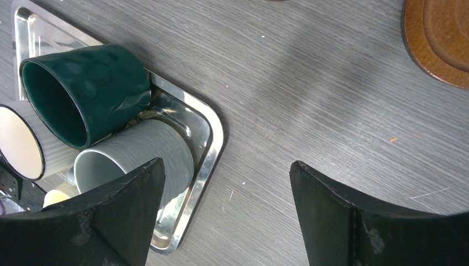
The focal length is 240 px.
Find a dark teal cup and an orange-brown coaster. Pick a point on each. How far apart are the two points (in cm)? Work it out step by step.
Dark teal cup: at (87, 83), depth ≈ 20.4 cm
Orange-brown coaster: at (435, 19), depth ≈ 15.4 cm
Gap across the image ≈ 25.9 cm
Depth gap = 20.4 - 15.4 = 5.0 cm
Straight-line distance = √(gap across the image² + depth gap²) = √(25.9² + 5.0²) = 26.4 cm
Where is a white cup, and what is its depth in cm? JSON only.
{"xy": [36, 154], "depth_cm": 24.4}
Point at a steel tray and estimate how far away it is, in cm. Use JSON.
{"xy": [44, 35], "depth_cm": 32.3}
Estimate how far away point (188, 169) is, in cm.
27.3
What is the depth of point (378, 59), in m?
0.181
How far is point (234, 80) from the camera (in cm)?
23.4
